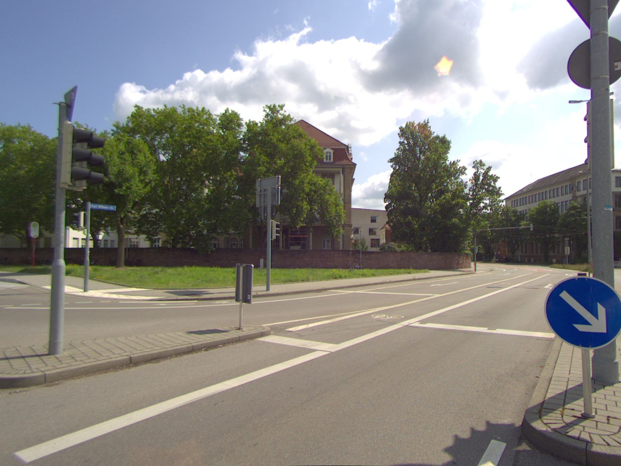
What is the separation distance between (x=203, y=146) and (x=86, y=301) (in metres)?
43.2

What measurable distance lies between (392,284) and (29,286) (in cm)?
1629

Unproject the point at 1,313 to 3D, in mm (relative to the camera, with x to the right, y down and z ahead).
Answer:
(-7289, 1848, 9595)

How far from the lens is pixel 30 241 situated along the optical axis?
186ft

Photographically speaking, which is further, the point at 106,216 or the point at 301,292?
the point at 106,216

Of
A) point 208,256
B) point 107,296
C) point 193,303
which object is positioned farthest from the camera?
point 208,256

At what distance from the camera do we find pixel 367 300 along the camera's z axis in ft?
42.1

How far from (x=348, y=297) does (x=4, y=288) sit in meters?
13.0

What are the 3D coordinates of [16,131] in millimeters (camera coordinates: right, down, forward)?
(-38276, -12749, 53038)

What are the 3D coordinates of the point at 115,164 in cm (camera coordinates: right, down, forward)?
(-1482, -505, 3044)

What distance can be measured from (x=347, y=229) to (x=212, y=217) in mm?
22986

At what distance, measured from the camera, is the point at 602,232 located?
7304 centimetres

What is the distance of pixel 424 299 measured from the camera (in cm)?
1312

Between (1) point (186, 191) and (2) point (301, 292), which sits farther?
(1) point (186, 191)

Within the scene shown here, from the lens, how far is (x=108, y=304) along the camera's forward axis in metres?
11.5

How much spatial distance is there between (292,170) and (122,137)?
1790 cm

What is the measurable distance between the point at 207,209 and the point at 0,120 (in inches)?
1153

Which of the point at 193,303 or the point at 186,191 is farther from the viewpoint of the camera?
the point at 186,191

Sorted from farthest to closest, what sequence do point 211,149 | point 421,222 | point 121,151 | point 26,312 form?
point 421,222
point 211,149
point 121,151
point 26,312

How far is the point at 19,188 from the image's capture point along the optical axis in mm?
46784

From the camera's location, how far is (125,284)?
679 inches

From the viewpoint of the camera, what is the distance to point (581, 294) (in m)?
3.12

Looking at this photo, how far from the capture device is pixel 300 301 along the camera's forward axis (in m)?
13.0
